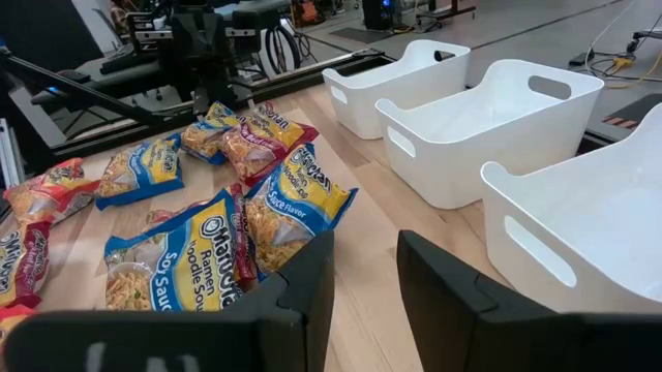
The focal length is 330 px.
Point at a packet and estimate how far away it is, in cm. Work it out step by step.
Pixel: (141, 176)
Opposite edges: (100, 183), (178, 160)
Size in pixels = sqrt((178 - 100)^2 + (183 - 160)^2) = 81 px
Actual size: about 11.0 cm
Depth = focal length * actual size / size in pixels = 330 * 11.0 / 81 = 44.8 cm
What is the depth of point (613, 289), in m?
0.157
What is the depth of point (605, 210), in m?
0.282
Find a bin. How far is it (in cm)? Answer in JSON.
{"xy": [513, 125], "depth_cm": 29.7}
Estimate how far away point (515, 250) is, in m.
0.228
